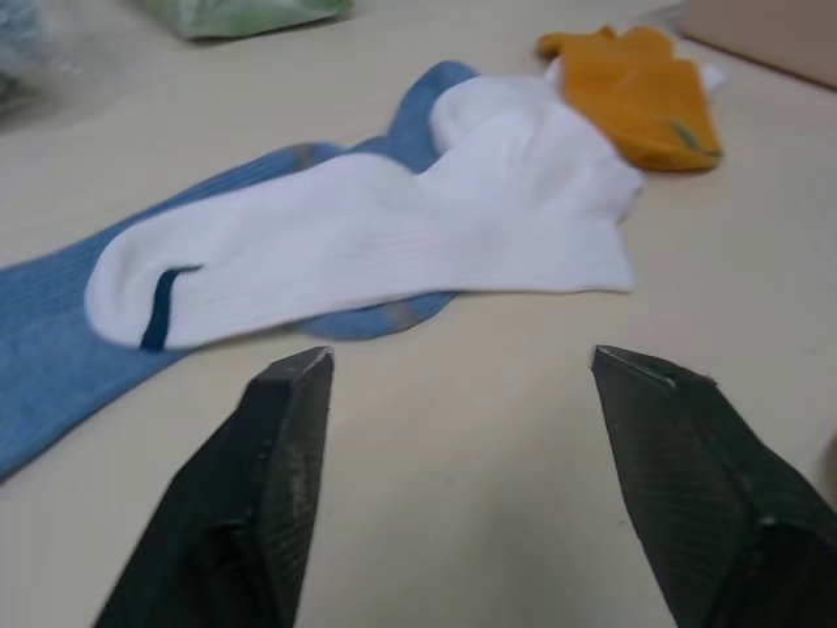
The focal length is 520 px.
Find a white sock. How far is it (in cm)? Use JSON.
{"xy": [381, 236], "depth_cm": 19.3}
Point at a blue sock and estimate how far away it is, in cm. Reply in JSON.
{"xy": [52, 353], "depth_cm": 16.1}
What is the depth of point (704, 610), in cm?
6.3
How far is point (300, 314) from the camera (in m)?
0.169
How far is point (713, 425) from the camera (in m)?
0.066
